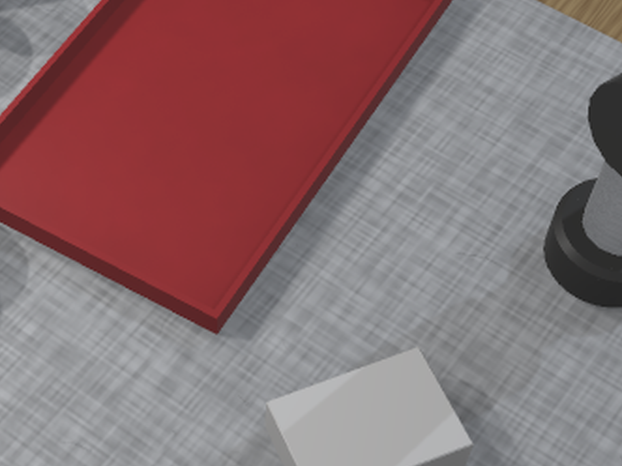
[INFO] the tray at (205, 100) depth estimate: 846 mm
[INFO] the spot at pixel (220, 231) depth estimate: 788 mm
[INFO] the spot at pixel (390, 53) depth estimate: 876 mm
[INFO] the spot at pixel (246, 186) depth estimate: 808 mm
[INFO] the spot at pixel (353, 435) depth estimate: 684 mm
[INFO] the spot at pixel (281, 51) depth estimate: 873 mm
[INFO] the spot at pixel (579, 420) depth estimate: 731 mm
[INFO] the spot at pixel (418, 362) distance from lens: 712 mm
